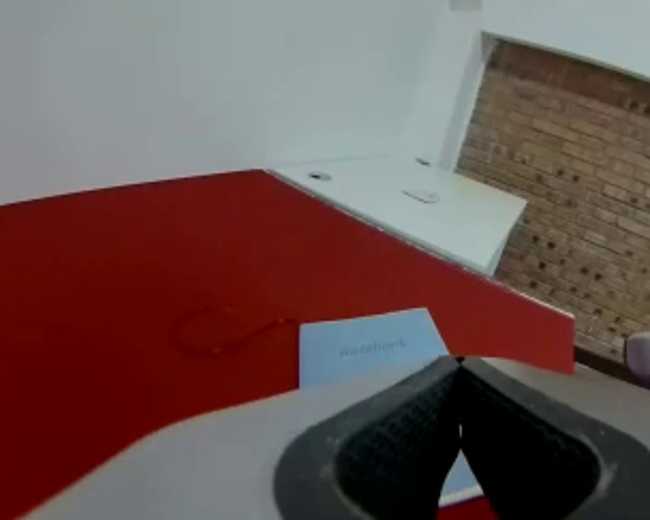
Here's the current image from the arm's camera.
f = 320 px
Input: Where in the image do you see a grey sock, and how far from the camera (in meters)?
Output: No grey sock in view, so I can't say.
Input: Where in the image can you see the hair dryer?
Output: I'd need a view that shows the hair dryer, and this one doesn't.
